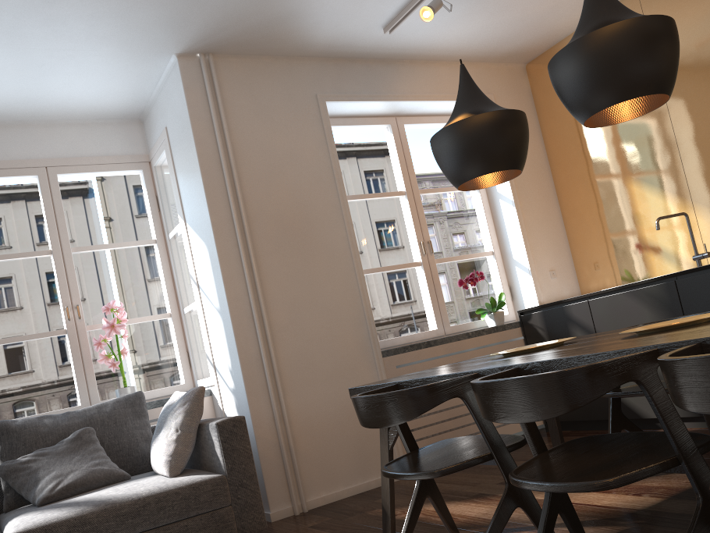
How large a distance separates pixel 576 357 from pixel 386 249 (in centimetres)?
5145

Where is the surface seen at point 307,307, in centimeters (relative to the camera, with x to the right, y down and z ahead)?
(-29, 25, 422)

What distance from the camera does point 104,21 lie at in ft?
12.0

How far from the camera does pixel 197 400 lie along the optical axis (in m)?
3.37

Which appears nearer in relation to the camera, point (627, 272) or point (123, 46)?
point (123, 46)

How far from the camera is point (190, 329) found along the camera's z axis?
16.5m

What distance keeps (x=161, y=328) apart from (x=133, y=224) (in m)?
8.49

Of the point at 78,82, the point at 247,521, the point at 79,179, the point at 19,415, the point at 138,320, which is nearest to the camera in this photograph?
the point at 247,521

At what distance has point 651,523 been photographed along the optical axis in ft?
8.03

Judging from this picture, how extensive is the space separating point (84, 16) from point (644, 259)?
151 inches

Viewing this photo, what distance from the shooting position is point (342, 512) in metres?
3.68

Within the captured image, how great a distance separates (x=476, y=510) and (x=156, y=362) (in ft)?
171

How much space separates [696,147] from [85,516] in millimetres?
4114

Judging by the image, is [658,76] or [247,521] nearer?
[658,76]

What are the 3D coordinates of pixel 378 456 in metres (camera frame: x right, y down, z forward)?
(0.15, 1.18, 4.23)

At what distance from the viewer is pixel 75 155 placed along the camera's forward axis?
185 inches

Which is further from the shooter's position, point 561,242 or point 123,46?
point 561,242

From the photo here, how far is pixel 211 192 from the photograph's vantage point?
4.08m

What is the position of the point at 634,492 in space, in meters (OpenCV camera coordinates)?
(1.18, 0.95, 2.88)

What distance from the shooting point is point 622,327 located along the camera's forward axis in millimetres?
4251

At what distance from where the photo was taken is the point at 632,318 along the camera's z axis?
13.7ft

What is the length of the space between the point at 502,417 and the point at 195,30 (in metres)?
3.04

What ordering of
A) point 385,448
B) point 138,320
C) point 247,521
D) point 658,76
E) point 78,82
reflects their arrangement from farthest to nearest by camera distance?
point 138,320 → point 78,82 → point 247,521 → point 385,448 → point 658,76
